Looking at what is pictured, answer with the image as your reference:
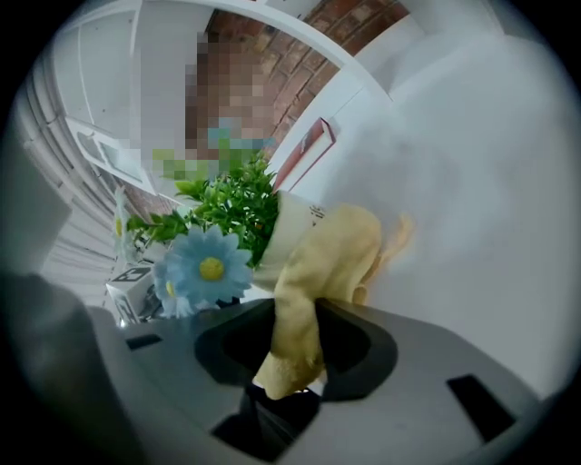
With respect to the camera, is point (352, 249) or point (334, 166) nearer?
point (352, 249)

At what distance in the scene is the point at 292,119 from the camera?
1.470ft

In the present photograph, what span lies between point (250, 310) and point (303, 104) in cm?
60.1

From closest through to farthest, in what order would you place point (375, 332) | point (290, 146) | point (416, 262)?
point (375, 332), point (416, 262), point (290, 146)

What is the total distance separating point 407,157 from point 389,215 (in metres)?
0.070

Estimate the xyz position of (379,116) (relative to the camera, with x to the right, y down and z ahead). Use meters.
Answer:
(0.139, -0.190, 0.167)

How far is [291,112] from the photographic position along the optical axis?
0.424 meters

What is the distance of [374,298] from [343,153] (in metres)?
0.234

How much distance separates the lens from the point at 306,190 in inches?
11.67

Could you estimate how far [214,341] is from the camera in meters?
0.041

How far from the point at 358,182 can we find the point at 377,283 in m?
0.126

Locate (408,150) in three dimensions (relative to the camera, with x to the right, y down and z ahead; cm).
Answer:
(12.2, -8.7, 11.0)

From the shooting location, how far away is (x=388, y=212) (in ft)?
0.377

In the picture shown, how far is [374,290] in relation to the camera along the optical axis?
4.34 inches

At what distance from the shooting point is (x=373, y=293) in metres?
0.109

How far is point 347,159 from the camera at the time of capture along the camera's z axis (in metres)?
0.205

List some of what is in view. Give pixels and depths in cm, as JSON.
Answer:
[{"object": "yellow cloth", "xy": [329, 250], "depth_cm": 10.5}]

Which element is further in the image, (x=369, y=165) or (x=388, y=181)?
(x=369, y=165)
